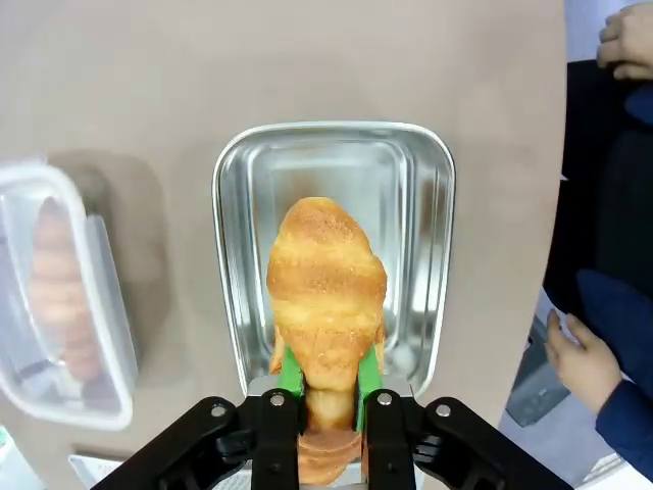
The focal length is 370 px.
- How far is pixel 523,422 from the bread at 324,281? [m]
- roughly 1.261 m
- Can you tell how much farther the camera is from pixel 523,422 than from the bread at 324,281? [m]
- roughly 0.915 m
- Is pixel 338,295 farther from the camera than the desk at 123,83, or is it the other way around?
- the desk at 123,83
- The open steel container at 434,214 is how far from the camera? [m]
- roughly 0.211 m
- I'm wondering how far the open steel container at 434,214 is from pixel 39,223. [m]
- roughly 0.261 m
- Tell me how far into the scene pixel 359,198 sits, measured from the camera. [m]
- roughly 0.243 m
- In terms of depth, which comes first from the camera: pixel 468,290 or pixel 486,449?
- pixel 486,449
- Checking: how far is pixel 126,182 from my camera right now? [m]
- roughly 0.222 m
